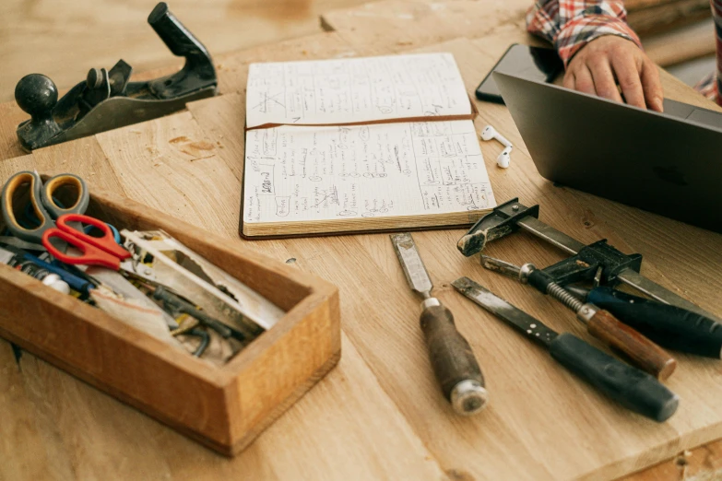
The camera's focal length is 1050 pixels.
The open notebook is roughly 22 centimetres across.
The estimate for the length of the notebook page located at [363, 172] is 22 centimetres.
Of the open notebook and the chisel located at [583, 358], the one sitting further away is the open notebook.
In terms of distance to the camera, between the red handled scissors located at [85, 242] and the notebook page located at [363, 172] the larger belongs to the notebook page.
